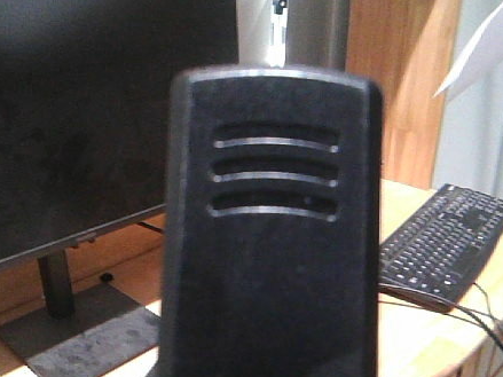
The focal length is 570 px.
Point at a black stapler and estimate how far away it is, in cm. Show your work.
Pixel: (270, 320)
Endpoints: (161, 306), (376, 309)
Size in the image = √((376 - 161)² + (309 - 306)²) = 215 px
Real size ≈ 3.0 cm
Depth = focal length × real size / size in the image = 570 × 3.0 / 215 = 8.0 cm
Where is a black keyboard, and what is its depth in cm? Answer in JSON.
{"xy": [449, 241], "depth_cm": 94.9}
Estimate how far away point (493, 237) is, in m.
0.971
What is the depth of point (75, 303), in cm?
83.3
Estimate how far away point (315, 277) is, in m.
0.079
